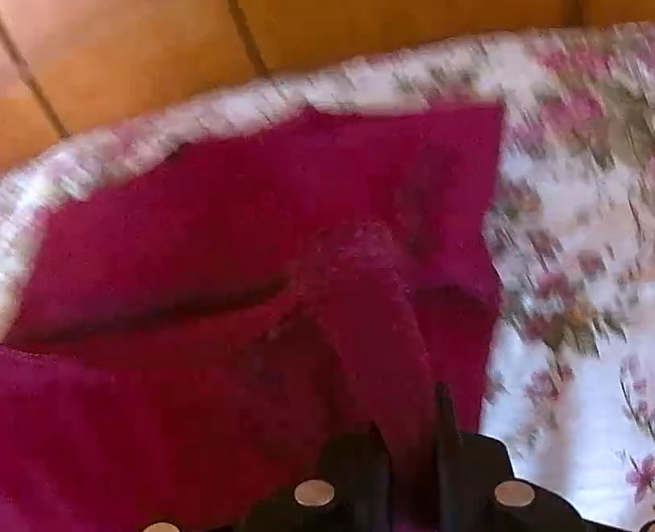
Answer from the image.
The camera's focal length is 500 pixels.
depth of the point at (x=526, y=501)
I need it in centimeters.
I'd estimate 6.9 centimeters.
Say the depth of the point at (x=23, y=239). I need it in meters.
I'd estimate 0.501 meters.
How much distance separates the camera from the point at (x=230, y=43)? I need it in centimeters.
The depth is 56.8 centimeters.
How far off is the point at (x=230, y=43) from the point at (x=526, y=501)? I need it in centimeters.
That's roughly 60.7 centimeters.
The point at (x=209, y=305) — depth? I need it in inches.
It's 11.6 inches away.
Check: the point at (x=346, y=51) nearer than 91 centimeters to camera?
yep
